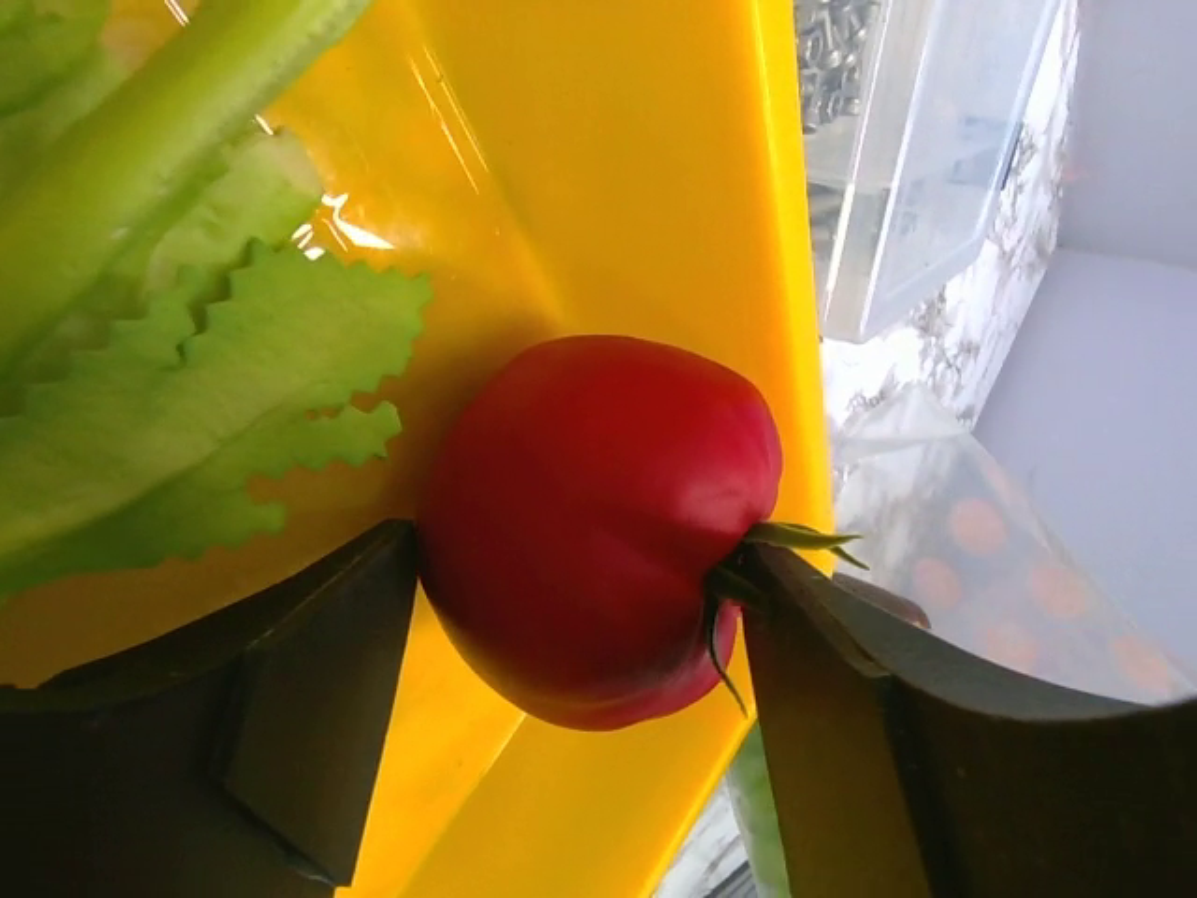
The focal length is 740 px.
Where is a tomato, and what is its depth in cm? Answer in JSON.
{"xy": [599, 526], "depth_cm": 11.4}
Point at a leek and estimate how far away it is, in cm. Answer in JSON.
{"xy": [152, 158], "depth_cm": 7.1}
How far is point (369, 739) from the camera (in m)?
0.115
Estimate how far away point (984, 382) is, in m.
0.761
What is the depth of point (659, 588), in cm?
11.5
